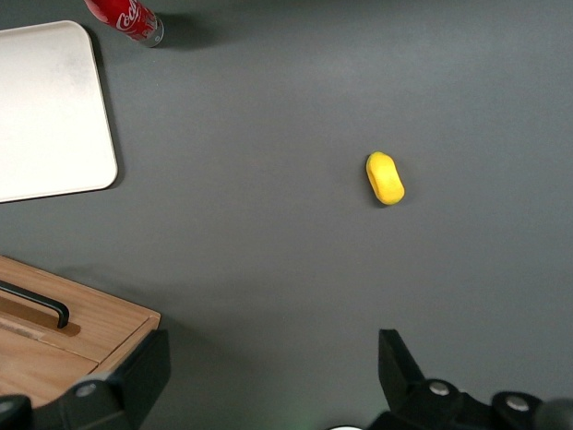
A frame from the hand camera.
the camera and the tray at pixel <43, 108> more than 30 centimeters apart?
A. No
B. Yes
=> B. Yes
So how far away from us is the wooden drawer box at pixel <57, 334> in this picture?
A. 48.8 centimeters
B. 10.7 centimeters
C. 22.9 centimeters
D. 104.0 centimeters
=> A. 48.8 centimeters
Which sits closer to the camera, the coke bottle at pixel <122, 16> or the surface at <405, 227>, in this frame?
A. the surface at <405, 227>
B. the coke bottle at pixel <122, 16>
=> B. the coke bottle at pixel <122, 16>
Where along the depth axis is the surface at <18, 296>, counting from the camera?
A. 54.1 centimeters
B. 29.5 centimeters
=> A. 54.1 centimeters
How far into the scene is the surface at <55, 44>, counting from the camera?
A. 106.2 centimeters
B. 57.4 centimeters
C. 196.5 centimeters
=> B. 57.4 centimeters
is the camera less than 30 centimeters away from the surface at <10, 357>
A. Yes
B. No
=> B. No
